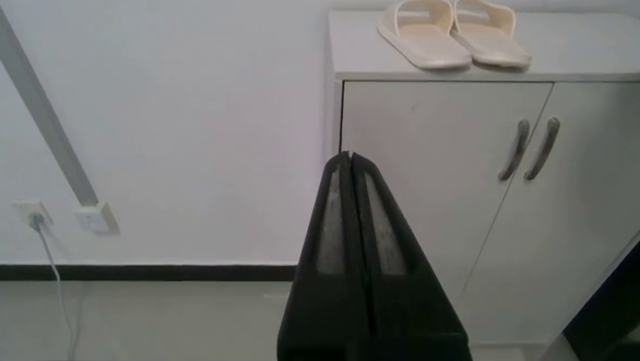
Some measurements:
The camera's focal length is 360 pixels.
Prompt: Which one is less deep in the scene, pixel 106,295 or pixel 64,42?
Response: pixel 64,42

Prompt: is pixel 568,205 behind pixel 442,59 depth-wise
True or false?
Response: true

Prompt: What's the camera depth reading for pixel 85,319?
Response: 79.0 centimetres

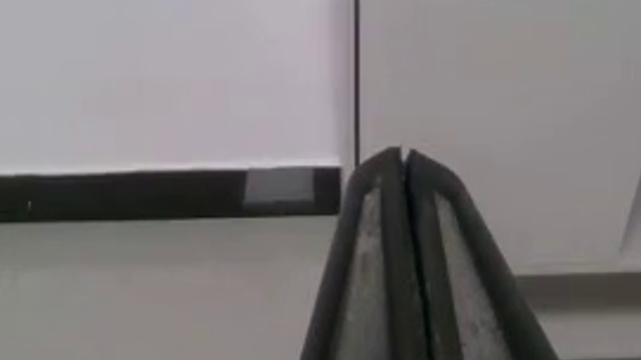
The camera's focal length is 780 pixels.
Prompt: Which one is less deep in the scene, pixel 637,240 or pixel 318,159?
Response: pixel 637,240

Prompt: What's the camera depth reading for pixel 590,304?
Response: 69.3 centimetres

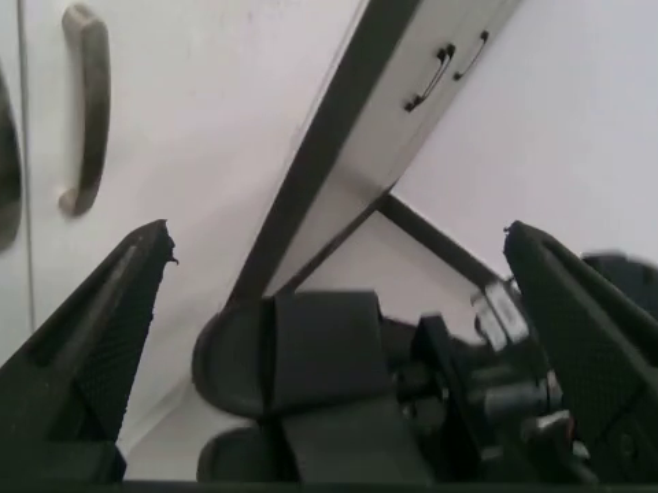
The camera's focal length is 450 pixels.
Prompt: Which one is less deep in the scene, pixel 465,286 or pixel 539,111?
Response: pixel 539,111

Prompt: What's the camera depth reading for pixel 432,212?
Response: 130.9 centimetres

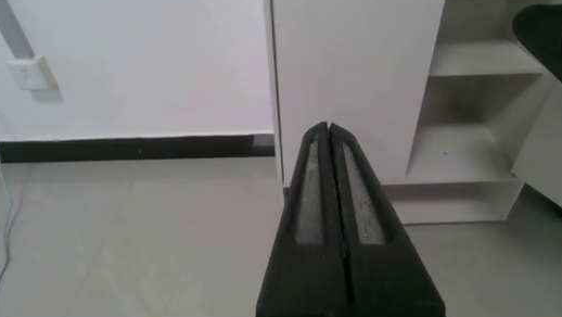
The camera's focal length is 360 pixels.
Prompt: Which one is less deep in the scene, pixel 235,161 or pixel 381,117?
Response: pixel 381,117

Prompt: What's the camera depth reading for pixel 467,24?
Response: 61.7 centimetres

